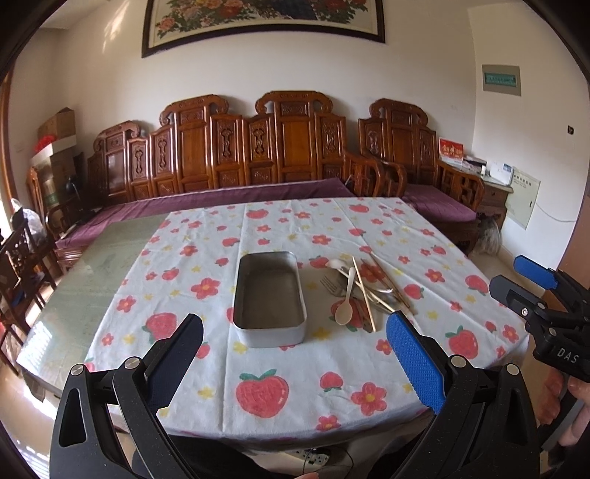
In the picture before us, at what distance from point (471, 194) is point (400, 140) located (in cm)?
65.6

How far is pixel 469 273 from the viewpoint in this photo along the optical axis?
499mm

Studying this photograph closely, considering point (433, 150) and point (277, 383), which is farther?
point (433, 150)

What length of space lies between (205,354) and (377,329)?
0.31 m

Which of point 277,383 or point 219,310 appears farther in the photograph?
point 219,310

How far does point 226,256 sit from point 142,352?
332mm

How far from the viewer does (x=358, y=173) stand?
1234 millimetres

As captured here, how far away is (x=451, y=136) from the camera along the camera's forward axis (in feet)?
4.79

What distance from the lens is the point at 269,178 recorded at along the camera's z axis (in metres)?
1.46

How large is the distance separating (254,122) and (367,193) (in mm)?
877

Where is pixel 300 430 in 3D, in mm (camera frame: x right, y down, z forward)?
(8, 246, 239)

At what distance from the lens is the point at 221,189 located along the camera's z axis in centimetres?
139.3

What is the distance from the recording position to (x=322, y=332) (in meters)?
0.39

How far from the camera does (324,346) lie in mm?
360

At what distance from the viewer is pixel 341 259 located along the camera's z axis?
20.36 inches

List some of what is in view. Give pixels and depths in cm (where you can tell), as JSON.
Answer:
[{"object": "carved wooden bench", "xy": [257, 147], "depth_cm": 137.9}, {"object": "metal fork", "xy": [329, 286], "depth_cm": 48.5}, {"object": "glass-topped table", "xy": [107, 254]}, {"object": "cream spoon", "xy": [346, 301], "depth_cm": 43.6}, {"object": "strawberry-print tablecloth", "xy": [295, 386], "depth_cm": 29.9}, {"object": "empty metal tin", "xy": [269, 299], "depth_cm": 45.7}]

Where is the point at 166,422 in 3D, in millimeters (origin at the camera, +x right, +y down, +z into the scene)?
(-193, 257, 225)

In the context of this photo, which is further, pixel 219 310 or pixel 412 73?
pixel 412 73
